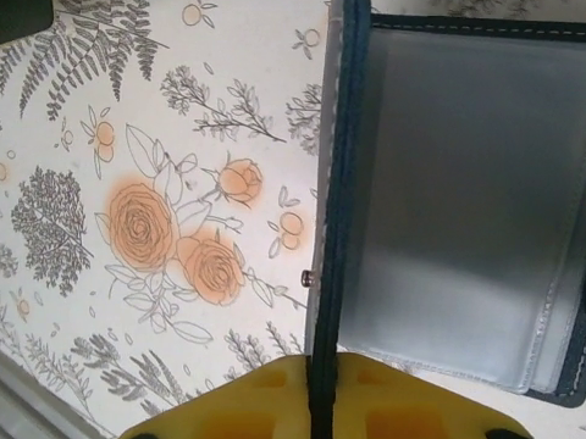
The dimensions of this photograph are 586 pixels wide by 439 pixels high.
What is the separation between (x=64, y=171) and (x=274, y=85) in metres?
0.12

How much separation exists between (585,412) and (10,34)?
0.20 metres

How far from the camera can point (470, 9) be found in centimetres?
13.1

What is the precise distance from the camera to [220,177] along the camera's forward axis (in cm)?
18.3

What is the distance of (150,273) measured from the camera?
0.21 metres

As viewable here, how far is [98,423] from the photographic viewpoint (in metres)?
0.24

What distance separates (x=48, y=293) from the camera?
0.25 meters

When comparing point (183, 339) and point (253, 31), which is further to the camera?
point (183, 339)

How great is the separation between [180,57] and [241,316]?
10.3 cm

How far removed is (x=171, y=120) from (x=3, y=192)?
0.402 ft

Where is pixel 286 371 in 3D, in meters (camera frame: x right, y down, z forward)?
(-0.001, 0.026, 0.083)

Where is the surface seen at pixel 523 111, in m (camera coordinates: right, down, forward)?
(0.058, -0.027, 0.115)

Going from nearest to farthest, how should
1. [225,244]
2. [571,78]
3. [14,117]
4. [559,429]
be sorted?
[571,78] < [559,429] < [225,244] < [14,117]

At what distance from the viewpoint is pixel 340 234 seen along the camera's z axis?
81 millimetres

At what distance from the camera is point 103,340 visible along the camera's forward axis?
233mm

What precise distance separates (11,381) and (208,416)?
26.1 cm

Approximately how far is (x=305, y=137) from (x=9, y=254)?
7.40 inches

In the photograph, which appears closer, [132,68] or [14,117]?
[132,68]

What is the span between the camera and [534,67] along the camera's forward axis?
0.11 m

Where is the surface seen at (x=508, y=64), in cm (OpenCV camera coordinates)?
(5.4, -3.9, 11.5)

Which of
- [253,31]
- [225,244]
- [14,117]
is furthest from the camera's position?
[14,117]

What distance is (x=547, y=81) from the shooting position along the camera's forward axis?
0.370ft

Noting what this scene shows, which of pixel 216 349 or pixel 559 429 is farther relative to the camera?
pixel 216 349
